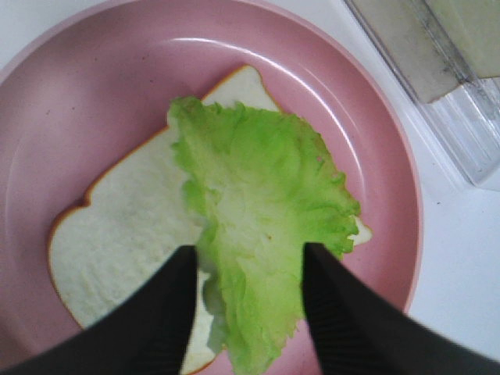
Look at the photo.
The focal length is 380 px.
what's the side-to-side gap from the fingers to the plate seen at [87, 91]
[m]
left by 0.073 metres
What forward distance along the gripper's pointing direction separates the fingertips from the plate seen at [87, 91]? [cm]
8.0 centimetres
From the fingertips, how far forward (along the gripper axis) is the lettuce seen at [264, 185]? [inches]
2.6 inches
